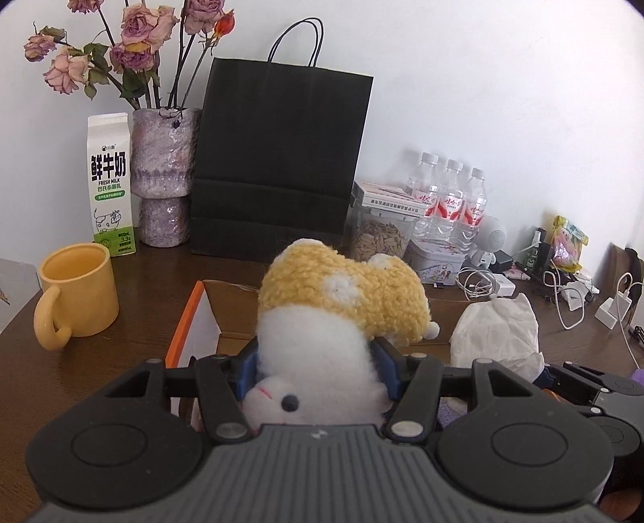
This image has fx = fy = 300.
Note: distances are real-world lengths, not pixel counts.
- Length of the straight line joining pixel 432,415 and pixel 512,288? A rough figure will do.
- 24 inches
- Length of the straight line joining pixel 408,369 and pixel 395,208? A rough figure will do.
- 14 inches
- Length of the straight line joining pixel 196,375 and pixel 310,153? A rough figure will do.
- 16 inches
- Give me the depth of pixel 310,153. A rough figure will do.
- 17 inches
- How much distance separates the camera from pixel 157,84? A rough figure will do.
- 13 inches
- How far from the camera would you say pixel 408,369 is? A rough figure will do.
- 4 inches
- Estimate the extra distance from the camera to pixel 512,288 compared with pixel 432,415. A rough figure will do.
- 19 inches
